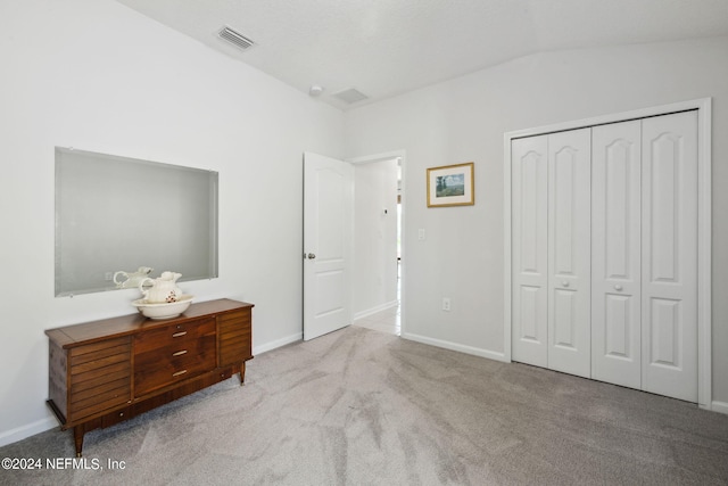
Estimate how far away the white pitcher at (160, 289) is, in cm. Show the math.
Opposite edges: (139, 289), (180, 289)
Actual span ≈ 28.2 cm
Apparent span = 180 - 139 = 41 px
Focal length ≈ 340 px
Depth = focal length × actual span / apparent span = 340 × 28.2 / 41 = 233.9 cm
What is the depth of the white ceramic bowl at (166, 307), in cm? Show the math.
Opposite edges: (132, 304), (192, 300)
Actual span ≈ 39.3 cm
Apparent span = √((192 - 132)² + (304 - 300)²) = 60 px
Depth = focal length × actual span / apparent span = 340 × 39.3 / 60 = 222.7 cm
